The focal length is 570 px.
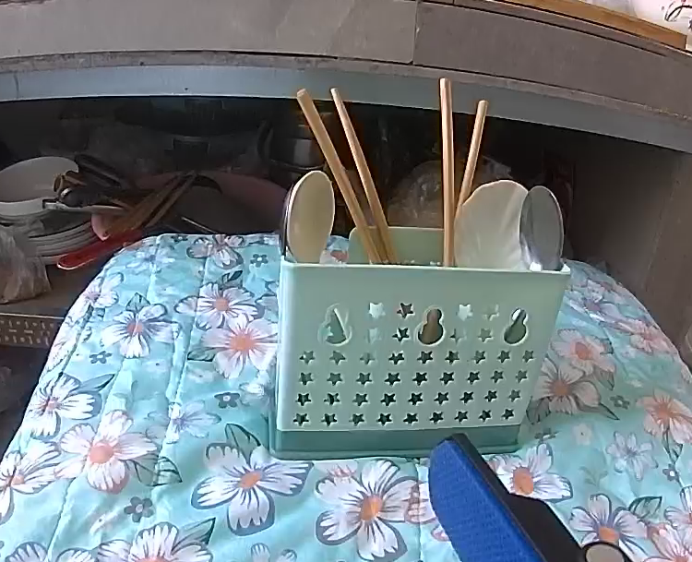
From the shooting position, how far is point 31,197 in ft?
2.38

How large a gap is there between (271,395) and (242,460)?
6.4 cm

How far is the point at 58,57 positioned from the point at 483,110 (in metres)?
0.35

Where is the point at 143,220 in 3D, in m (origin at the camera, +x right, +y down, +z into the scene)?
(-0.252, -0.078, 0.676)

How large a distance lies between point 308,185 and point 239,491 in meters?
0.20

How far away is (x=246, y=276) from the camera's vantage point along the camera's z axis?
20.81 inches

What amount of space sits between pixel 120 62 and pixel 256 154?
0.52 metres

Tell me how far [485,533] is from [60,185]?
28.00 inches

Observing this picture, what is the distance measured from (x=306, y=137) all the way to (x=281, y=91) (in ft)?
1.45

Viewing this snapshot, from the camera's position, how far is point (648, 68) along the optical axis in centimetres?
48.2

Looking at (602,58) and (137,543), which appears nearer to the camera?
(137,543)

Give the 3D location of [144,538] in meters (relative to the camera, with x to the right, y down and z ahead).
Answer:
(-0.112, 0.153, 0.293)

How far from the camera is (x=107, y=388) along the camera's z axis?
38.5 centimetres

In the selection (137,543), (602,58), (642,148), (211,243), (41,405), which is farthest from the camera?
(642,148)

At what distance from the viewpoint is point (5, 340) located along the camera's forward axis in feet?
2.16

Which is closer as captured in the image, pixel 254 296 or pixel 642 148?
pixel 254 296

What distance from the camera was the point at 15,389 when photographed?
0.91m

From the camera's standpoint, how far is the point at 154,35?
421mm

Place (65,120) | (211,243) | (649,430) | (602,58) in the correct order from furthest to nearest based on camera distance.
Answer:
(65,120) → (211,243) → (602,58) → (649,430)

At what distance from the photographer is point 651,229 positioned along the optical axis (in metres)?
0.66

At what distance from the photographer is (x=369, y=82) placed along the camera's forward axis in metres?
0.48

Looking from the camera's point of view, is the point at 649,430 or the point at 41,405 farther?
the point at 649,430

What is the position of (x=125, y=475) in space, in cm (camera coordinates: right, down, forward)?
(-13.2, 12.2, 31.7)
